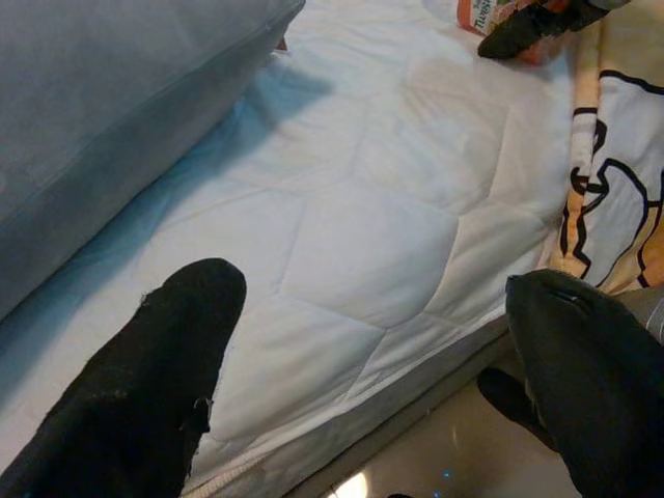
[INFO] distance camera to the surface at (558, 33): 34 cm
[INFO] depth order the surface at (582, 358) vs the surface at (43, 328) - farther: the surface at (43, 328)
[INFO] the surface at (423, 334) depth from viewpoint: 36 cm
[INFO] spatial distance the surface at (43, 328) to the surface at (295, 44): 34 cm
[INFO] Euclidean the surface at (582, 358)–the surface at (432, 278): 27 cm
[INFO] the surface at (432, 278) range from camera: 34 cm
